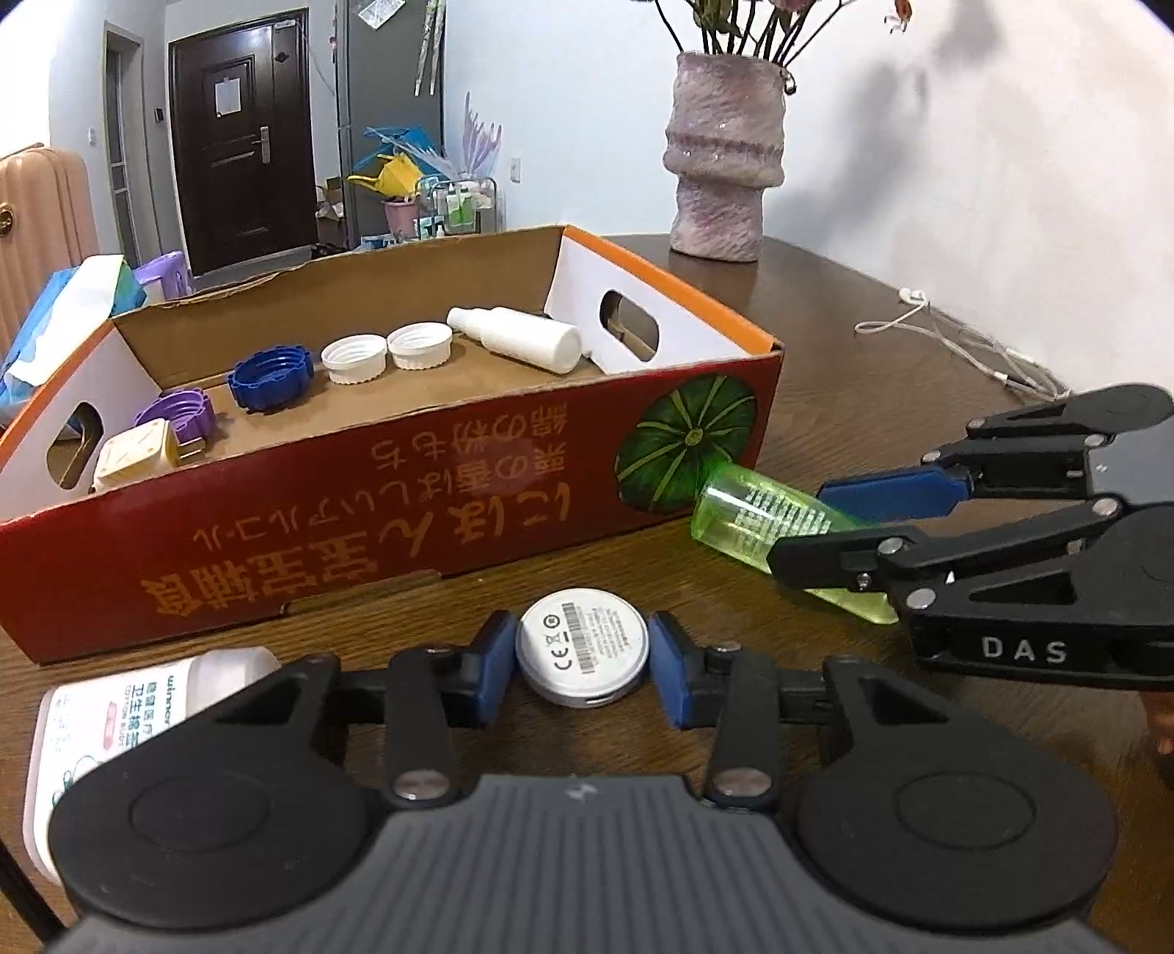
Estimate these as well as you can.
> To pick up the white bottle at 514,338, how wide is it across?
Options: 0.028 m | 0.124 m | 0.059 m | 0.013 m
0.028 m
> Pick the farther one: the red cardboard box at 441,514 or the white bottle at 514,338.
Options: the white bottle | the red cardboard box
the white bottle
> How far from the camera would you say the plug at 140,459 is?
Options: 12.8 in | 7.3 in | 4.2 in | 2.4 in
7.3 in
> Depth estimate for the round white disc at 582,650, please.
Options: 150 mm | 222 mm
150 mm
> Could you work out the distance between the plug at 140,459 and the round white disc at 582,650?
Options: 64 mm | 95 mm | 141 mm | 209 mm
209 mm
